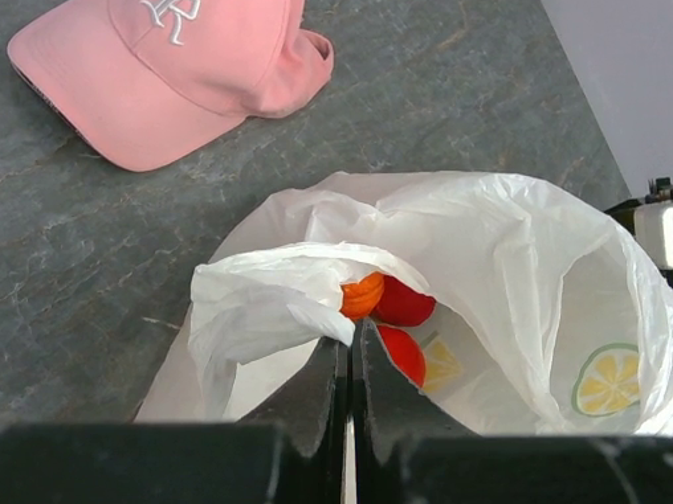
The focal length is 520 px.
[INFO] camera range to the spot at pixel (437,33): 68.4 cm
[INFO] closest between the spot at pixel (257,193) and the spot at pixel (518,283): the spot at pixel (518,283)
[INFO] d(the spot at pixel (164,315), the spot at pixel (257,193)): 14.1 cm
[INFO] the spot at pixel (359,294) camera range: 43.1 cm
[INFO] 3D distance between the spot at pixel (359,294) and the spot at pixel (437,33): 42.6 cm
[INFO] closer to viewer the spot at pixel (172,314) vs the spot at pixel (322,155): the spot at pixel (172,314)
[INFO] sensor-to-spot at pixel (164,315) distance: 41.4 cm
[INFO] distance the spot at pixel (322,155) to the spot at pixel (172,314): 22.2 cm
